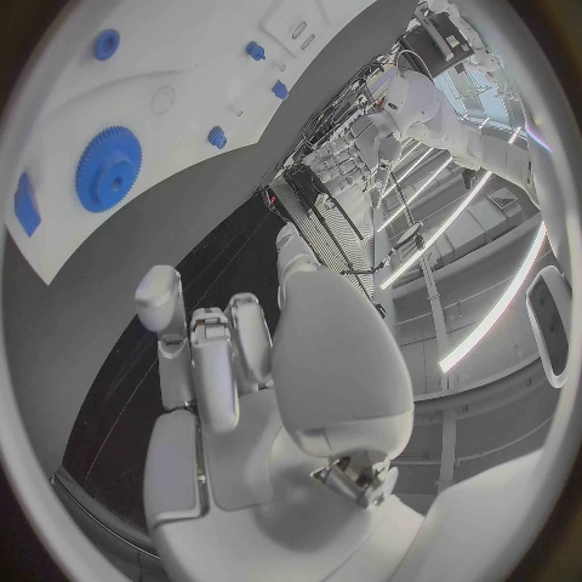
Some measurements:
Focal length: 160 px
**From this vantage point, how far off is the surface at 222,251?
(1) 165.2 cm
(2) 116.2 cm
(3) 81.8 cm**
3

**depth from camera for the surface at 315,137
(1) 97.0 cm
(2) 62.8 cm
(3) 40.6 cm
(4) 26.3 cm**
2

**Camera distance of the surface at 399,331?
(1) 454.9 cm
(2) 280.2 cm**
2

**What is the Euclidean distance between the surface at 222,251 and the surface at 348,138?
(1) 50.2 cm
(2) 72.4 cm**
2

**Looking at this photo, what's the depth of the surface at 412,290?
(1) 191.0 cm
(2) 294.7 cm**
2

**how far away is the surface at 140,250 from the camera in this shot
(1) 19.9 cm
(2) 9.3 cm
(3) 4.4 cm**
1

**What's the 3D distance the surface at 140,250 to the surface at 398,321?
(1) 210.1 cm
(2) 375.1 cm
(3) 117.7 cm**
2

